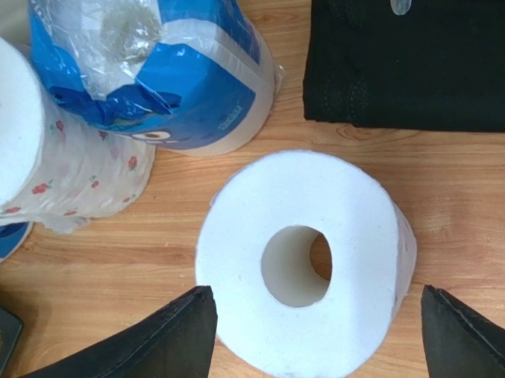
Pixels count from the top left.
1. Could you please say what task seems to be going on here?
The gripper appears to be lining up to pick up the paper roll in the middle.
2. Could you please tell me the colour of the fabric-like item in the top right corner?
The fabric-like item in the top right corner is black.
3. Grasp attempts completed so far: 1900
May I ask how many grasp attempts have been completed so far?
So far, 1900 grasp attempts have been completed.
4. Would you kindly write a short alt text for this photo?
A top-down view of white paper rolls on a wooden surface, with dark gripper fingers reaching in from the bottom.
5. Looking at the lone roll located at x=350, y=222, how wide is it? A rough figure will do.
10 cm
